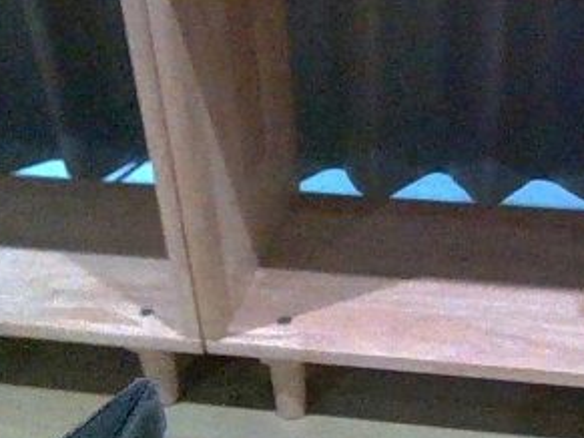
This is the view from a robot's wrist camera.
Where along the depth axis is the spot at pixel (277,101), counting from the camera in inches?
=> 33.2 inches
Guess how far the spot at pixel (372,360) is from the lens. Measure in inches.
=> 29.2 inches
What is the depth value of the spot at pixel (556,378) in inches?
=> 27.5 inches
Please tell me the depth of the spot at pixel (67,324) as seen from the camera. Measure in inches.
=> 32.2 inches
